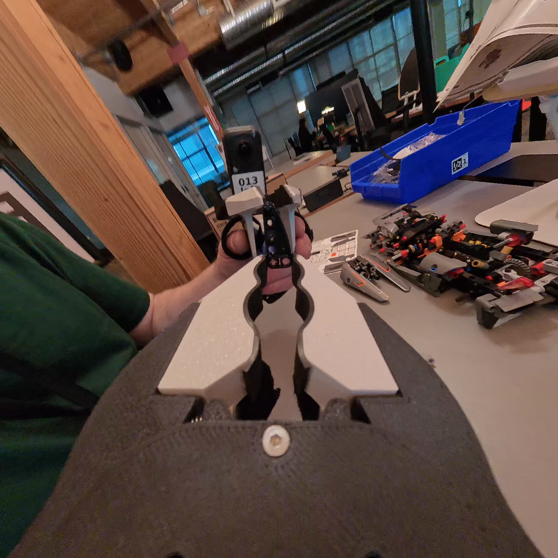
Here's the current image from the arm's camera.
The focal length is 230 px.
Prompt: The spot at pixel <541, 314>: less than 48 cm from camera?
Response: Yes.

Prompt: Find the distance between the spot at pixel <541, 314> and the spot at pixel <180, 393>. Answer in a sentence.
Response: The real-world distance between the spot at pixel <541, 314> and the spot at pixel <180, 393> is approximately 31.2 cm.

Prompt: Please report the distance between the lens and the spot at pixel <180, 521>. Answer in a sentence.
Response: The distance between the lens and the spot at pixel <180, 521> is 3.9 cm.

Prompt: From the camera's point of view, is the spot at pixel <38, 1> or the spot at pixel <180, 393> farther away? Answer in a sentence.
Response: For the spot at pixel <180, 393> versus the spot at pixel <38, 1>, the deeper object is the spot at pixel <38, 1>.

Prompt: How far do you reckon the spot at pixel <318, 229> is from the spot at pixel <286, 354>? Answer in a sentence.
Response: Taking depth into account, the spot at pixel <318, 229> and the spot at pixel <286, 354> are 41.1 cm apart.

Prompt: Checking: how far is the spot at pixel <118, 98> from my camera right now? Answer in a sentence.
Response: The spot at pixel <118, 98> appears at a camera distance of 386.9 cm.

